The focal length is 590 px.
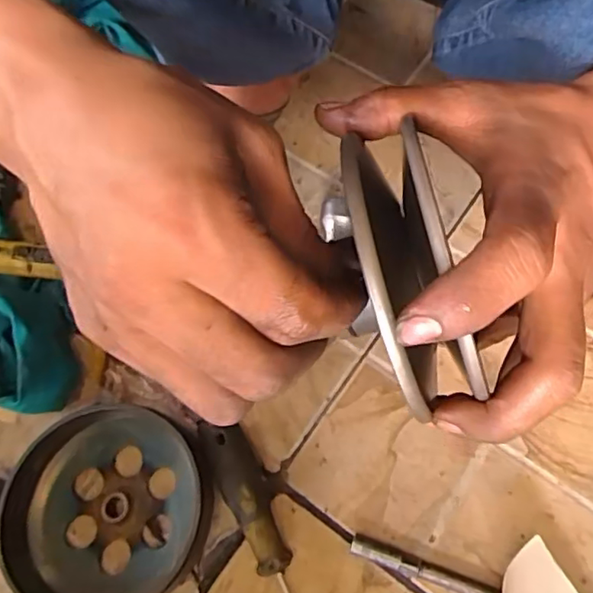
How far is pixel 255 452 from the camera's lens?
0.395m

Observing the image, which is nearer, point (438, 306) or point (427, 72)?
point (438, 306)

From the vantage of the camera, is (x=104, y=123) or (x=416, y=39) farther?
(x=416, y=39)

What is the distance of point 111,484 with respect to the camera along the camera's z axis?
0.397 m

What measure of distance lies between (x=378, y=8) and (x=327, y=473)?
386 millimetres

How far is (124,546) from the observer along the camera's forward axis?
1.254 ft

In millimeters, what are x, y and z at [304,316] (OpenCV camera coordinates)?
(3, 6, 175)

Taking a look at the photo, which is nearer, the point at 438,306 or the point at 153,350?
the point at 438,306

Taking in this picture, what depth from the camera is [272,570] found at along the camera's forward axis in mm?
354

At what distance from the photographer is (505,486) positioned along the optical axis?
1.218ft

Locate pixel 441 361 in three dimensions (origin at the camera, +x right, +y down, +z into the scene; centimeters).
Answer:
(10.0, 4.4, 39.9)

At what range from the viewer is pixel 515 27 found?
266mm

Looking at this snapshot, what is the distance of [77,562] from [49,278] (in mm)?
188

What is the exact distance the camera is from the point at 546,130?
0.683ft

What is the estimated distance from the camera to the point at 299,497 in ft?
1.269

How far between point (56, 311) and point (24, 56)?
0.896 feet

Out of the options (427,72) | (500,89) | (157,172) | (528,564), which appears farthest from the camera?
(427,72)

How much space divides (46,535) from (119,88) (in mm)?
313

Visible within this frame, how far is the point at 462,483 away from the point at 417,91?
0.838ft

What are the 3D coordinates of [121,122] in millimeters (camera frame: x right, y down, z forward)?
(-50, -50, 170)

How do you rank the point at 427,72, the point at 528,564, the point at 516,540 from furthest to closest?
the point at 427,72 → the point at 516,540 → the point at 528,564

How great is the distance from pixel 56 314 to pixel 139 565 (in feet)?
0.586

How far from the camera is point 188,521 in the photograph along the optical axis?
382mm
